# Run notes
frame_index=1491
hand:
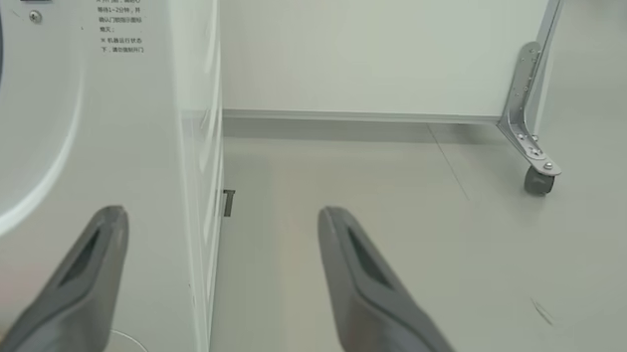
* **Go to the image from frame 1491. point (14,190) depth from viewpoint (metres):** 0.376
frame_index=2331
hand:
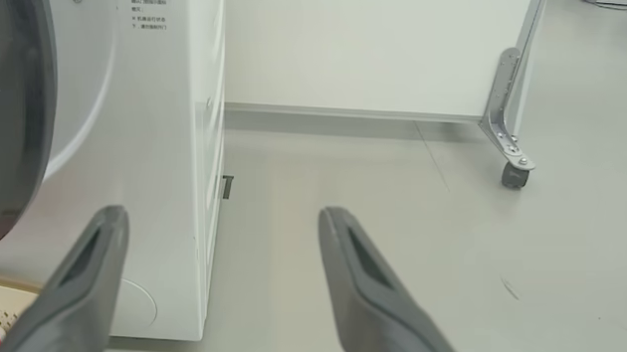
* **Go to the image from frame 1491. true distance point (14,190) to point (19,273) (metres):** 0.084
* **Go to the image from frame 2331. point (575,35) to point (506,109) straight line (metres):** 1.248
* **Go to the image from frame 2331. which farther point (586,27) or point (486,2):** point (586,27)
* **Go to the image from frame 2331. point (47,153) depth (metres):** 0.324
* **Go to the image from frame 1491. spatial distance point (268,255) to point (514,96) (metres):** 0.604
